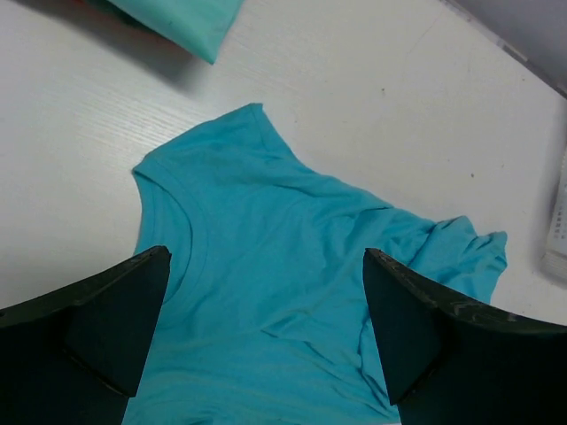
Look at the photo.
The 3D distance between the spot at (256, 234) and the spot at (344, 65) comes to 242 mm.
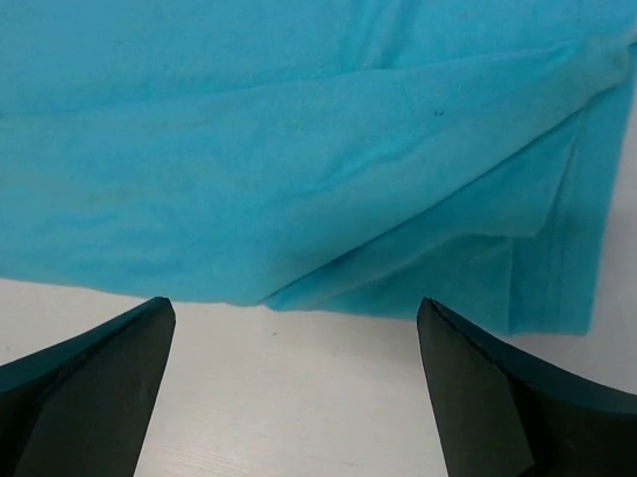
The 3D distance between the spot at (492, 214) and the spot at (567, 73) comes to 57 mm.
